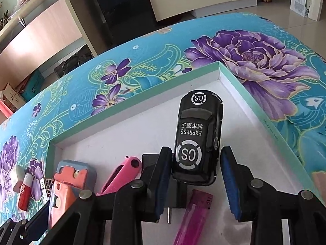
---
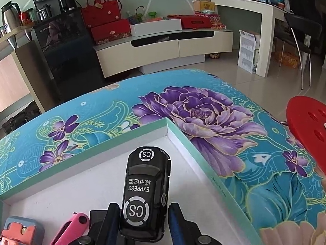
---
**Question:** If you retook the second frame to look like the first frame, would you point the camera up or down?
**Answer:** Down.

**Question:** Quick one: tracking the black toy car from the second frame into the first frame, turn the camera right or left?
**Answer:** Right.

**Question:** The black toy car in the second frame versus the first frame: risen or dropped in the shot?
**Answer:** Dropped.

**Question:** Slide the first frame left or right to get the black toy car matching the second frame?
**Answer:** Left.

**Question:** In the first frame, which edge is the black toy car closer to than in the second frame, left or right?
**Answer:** Right.

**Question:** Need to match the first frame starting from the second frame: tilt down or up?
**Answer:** Down.

